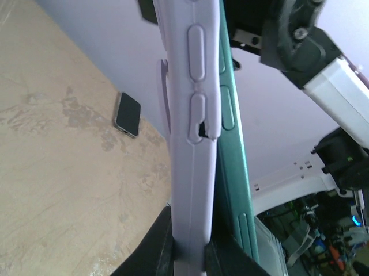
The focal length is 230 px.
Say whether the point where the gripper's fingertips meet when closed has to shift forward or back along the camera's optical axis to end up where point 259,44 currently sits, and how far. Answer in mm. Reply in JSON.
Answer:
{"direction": "forward", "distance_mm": 83}

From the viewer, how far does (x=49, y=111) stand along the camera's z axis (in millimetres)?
432

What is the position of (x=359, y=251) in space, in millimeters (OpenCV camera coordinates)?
(2177, 1412, 2800)

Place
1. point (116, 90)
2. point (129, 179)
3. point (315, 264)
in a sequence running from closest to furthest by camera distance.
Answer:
point (129, 179) → point (116, 90) → point (315, 264)

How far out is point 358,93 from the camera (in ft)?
0.944

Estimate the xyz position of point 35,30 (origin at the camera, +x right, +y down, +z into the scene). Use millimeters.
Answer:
(-353, -255, 525)

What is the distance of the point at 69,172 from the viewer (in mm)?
395

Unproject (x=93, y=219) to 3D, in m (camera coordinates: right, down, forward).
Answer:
(-0.156, 0.139, 0.382)

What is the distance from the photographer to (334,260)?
3.478m

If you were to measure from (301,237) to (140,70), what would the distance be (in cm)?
180.7

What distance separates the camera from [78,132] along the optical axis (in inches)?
18.06

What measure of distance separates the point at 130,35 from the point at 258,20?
56.8cm

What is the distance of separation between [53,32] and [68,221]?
0.491 m

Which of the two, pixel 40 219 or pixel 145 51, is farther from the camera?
pixel 145 51

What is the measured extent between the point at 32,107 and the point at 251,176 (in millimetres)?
702

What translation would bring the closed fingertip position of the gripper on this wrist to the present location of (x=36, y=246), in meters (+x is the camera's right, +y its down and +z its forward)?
(-0.199, 0.111, 0.202)

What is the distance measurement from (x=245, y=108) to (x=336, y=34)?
298 millimetres

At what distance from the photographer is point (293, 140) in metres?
0.736

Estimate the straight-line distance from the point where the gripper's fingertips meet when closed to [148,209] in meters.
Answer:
0.426

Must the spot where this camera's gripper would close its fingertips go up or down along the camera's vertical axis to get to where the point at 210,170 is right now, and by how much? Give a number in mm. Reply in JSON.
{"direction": "up", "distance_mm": 26}

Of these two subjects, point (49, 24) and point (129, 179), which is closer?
point (129, 179)

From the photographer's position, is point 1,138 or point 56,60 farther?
point 56,60

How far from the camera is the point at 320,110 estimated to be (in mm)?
676

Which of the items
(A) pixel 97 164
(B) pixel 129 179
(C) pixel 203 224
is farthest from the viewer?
(B) pixel 129 179

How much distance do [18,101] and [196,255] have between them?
45.3 cm

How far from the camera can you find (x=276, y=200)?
42.8 cm

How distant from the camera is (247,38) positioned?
0.588ft
